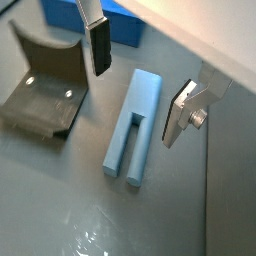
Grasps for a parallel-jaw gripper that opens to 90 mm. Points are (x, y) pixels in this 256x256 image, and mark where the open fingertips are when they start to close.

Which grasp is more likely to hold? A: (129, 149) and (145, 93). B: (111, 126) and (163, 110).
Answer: B

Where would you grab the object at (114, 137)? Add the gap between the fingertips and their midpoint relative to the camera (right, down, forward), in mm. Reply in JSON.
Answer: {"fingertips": [[115, 114], [159, 131]], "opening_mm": 74, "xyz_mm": [19, -7, 247]}

